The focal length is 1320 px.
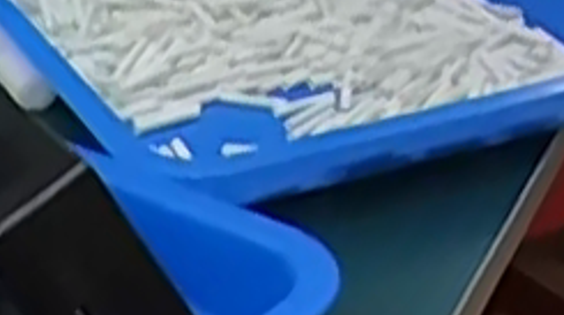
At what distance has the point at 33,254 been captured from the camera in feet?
1.10

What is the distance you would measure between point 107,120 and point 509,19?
0.22 metres

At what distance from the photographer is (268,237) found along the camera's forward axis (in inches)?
16.75

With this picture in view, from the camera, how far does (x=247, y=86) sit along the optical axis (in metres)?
0.59

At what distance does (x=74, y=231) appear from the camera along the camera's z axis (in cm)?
34.3

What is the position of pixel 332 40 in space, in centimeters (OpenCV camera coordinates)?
(2.3, -5.4, 61.7)

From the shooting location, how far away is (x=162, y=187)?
0.45m

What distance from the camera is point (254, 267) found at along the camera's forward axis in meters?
0.42

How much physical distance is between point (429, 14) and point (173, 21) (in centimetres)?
12.3

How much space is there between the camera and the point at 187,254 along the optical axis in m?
0.44

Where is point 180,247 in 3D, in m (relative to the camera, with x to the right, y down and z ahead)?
(-0.034, 0.030, 0.443)

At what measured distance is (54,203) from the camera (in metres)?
0.34

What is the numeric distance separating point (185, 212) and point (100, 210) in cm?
9.7

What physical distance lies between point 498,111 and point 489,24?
116 millimetres

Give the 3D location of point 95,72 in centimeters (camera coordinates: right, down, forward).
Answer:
(-8.3, -3.8, 58.6)

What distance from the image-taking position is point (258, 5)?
25.53 inches
